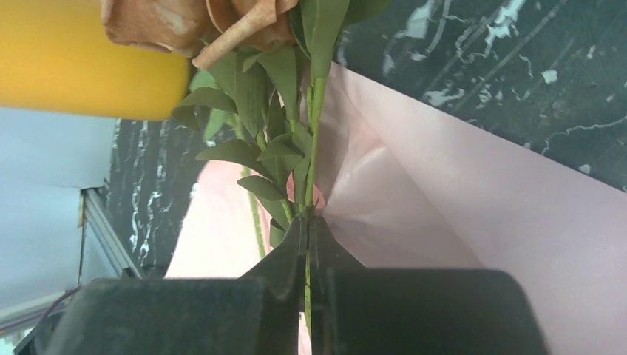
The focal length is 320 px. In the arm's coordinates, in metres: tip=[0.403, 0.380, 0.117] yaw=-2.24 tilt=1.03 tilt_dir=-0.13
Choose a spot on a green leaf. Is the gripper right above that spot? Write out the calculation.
Green leaf: at (255, 184)
Where the gripper would land: (388, 205)
Error right in the picture ≈ -0.016 m
Error up in the picture ≈ 0.018 m
Picture right, in the arm's axes = (cos(yaw), sin(yaw)) = (cos(-2.24), sin(-2.24)) = (-0.620, -0.784)
Picture up, in the arm's axes = (-sin(yaw), cos(yaw)) = (0.784, -0.620)
Move = error right × picture right + error up × picture up = -0.016 × (-0.620, -0.784) + 0.018 × (0.784, -0.620) = (0.024, 0.001) m
Target = tip + move = (0.403, 0.380) + (0.024, 0.001) = (0.427, 0.381) m
Distance to move = √(0.024² + 0.001²) = 0.024 m
Lined up (within 0.02 m)? 0.024 ≥ 0.02, so no
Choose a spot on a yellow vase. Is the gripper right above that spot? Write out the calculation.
Yellow vase: at (70, 73)
Where the gripper would land: (388, 205)
Error right in the picture ≈ -0.247 m
Error up in the picture ≈ 0.108 m
Picture right, in the arm's axes = (cos(yaw), sin(yaw)) = (cos(-2.24), sin(-2.24)) = (-0.620, -0.784)
Picture up, in the arm's axes = (-sin(yaw), cos(yaw)) = (0.784, -0.620)
Move = error right × picture right + error up × picture up = -0.247 × (-0.620, -0.784) + 0.108 × (0.784, -0.620) = (0.238, 0.127) m
Target = tip + move = (0.403, 0.380) + (0.238, 0.127) = (0.641, 0.507) m
Distance to move = √(0.238² + 0.127²) = 0.270 m
Lined up (within 0.02 m)? 0.270 ≥ 0.02, so no
